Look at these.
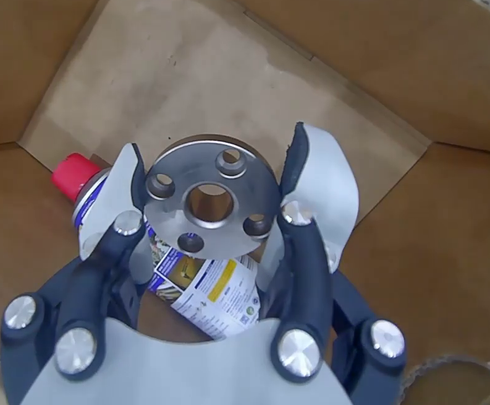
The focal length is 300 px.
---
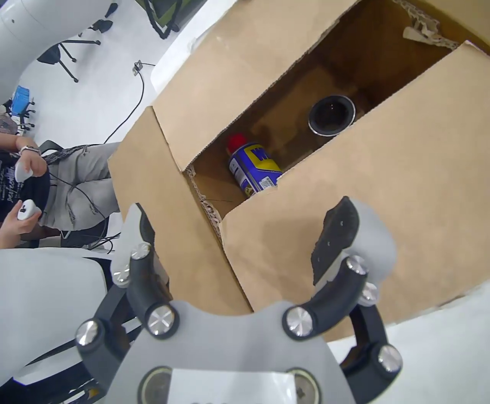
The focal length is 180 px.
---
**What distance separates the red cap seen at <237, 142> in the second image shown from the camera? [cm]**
28.9 cm

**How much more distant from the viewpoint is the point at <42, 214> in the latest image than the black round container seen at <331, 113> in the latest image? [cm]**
45.4 cm

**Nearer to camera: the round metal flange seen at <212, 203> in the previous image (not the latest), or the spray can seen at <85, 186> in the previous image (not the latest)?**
The round metal flange

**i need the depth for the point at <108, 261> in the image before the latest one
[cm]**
8.3 cm

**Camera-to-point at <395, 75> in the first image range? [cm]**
16.6 cm

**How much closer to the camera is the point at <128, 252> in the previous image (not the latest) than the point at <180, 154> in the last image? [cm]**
10.9 cm

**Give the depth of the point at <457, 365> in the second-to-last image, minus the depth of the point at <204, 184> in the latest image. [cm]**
-7.1 cm

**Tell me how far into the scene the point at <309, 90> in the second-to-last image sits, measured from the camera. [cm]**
23.1 cm

